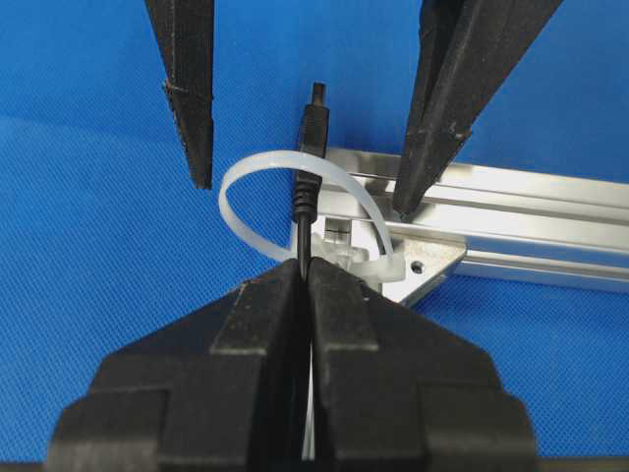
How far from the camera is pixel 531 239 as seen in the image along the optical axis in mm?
207

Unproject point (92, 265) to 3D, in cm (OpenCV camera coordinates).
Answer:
(-7.5, 0.7, 21.9)

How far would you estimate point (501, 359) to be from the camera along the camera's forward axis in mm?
217

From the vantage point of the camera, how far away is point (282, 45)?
28.2cm

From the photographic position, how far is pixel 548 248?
210mm

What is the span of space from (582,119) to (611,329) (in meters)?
0.099

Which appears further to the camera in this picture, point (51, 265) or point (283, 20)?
point (283, 20)

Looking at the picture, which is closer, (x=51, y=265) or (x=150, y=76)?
(x=51, y=265)

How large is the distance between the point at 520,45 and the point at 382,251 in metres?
0.089

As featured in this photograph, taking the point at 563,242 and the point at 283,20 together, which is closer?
the point at 563,242

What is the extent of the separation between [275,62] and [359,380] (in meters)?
0.216

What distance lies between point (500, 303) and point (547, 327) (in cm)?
1.8

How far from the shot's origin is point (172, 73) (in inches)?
5.49

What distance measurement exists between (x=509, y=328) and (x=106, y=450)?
0.174 meters

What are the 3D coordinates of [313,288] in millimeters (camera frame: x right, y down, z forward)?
(1, 9, 128)

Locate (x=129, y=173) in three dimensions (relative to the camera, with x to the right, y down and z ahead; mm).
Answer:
(-68, -27, 240)

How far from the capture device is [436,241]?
0.208 meters

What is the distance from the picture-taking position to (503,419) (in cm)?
7.8

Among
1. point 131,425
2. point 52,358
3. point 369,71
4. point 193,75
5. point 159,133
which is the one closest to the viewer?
point 131,425

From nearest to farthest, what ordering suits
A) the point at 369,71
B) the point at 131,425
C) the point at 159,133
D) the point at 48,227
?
the point at 131,425 < the point at 48,227 < the point at 159,133 < the point at 369,71

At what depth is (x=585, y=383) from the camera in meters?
0.215

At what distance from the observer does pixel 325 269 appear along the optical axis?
14.2 centimetres
